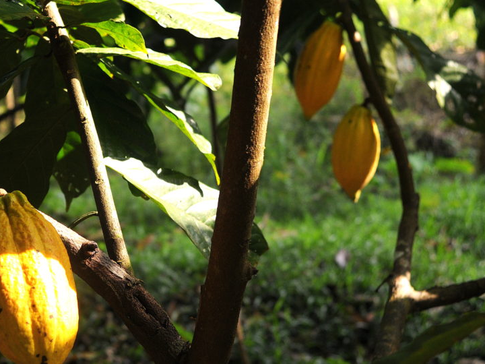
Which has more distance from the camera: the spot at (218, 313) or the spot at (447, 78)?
the spot at (447, 78)
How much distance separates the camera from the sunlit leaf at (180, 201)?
1.21 m
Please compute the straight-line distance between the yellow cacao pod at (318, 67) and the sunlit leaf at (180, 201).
0.52 m
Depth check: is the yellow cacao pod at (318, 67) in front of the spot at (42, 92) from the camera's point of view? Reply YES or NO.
NO
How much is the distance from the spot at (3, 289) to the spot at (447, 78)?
1.03 m
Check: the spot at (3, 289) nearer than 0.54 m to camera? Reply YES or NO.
NO
